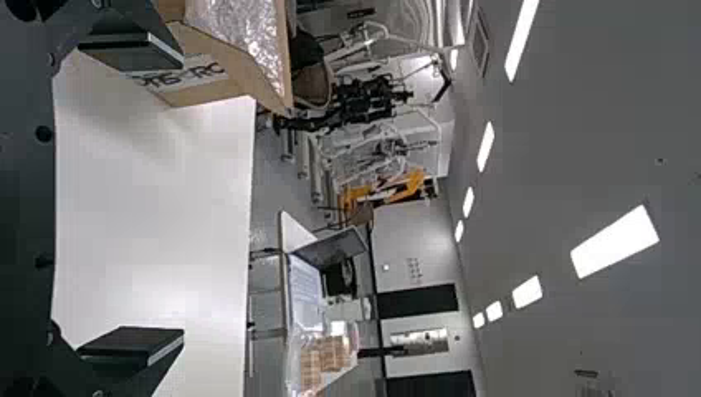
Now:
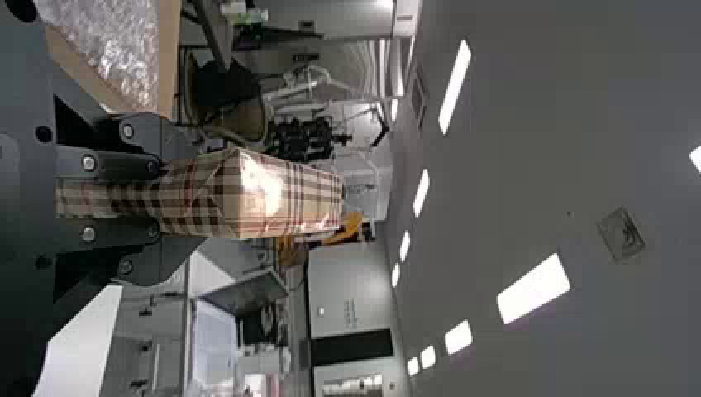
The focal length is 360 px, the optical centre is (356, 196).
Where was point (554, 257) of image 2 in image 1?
[640, 209]
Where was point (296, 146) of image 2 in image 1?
[357, 107]
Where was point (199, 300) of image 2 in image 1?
[291, 254]
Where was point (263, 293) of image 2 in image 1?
[342, 249]
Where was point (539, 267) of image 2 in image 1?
[621, 220]
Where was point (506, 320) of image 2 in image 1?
[581, 274]
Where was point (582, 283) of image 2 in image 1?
[673, 235]
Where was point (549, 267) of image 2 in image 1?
[634, 219]
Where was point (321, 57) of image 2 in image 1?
[376, 11]
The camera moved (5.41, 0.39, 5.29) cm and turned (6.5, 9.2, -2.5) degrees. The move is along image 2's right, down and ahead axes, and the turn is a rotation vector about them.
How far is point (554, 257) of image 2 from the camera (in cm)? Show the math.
In image 1: (640, 209)
Lens distortion: small
With the camera's turn undone = (640, 209) rotated by (-6.5, -9.2, 2.5) degrees = (557, 257)
Disparity in x = 557 - 554 = 3 px, too small to triangulate
Depth by eye ≈ 259.1 cm
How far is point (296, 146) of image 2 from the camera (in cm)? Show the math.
In image 1: (357, 107)
Lens distortion: small
With the camera's turn undone = (357, 107) rotated by (-6.5, -9.2, 2.5) degrees = (302, 147)
Disparity in x = 302 - 296 = 6 px, too small to triangulate
Depth by eye ≈ 337.9 cm
